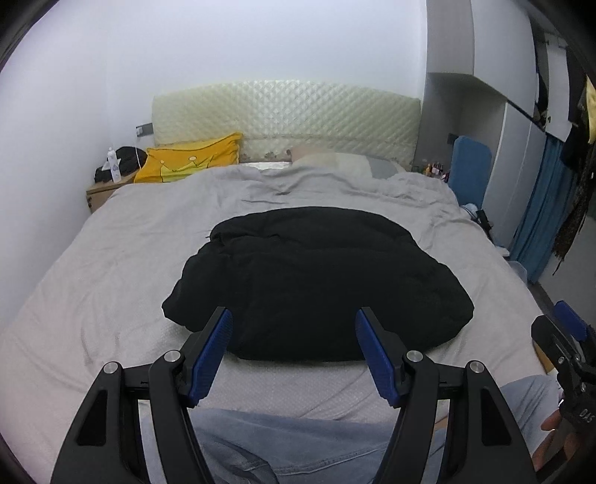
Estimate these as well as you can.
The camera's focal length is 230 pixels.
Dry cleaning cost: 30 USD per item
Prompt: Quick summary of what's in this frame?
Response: A bedroom seen from a gripper camera, with a puffy black padded item lying on a bed with pale covers, a person's jeans-clad legs in front, and a wardrobe on the right.

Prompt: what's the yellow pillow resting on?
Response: The bed

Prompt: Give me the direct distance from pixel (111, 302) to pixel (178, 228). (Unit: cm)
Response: About 32.6cm.

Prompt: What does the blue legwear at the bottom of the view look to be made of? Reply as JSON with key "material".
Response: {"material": "denim"}

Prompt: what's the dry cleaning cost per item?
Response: Dry cleaning costs 30 USD per item.

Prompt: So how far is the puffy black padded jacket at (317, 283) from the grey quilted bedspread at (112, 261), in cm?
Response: About 60.7cm.

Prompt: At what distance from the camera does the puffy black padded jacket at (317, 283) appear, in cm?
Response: About 34.6cm.

